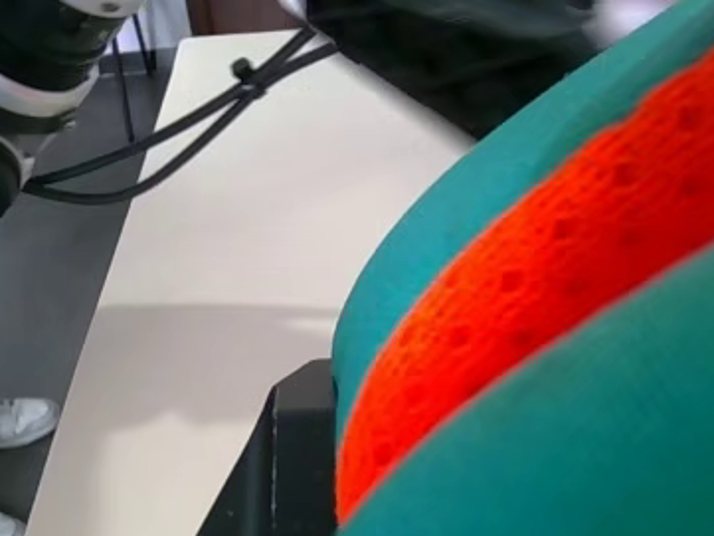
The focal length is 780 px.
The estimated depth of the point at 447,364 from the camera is 6.4 cm.
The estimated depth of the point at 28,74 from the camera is 26.9 cm.
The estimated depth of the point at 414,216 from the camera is 7.8 cm.
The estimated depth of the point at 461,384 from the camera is 6.4 cm.
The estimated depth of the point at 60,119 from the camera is 29.3 cm.
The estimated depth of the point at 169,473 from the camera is 30.4 cm.
